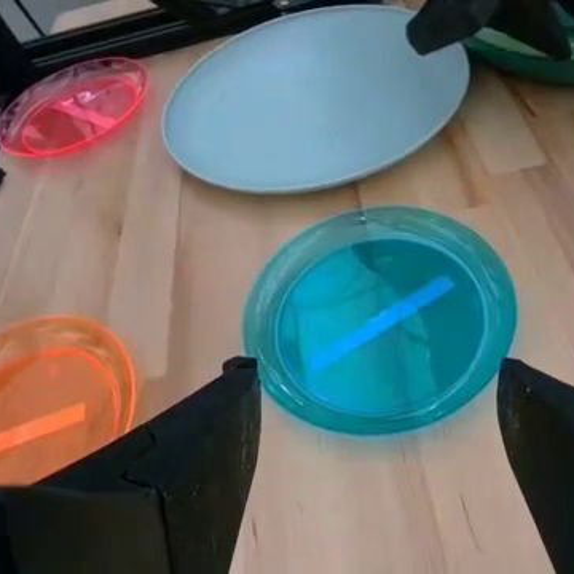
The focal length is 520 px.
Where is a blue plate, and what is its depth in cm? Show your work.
Pixel: (314, 101)
Edge pixels: (164, 140), (466, 59)
Size in pixels = sqrt((466 - 164)^2 + (140 - 59)^2) = 313 px
Real size ≈ 25.9 cm
Distance = focal length * real size / size in pixels = 520 * 25.9 / 313 = 43.0 cm
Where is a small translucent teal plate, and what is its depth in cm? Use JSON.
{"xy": [381, 308], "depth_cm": 31.1}
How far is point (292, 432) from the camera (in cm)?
27.5
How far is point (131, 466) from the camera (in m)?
0.062
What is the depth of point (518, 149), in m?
0.370
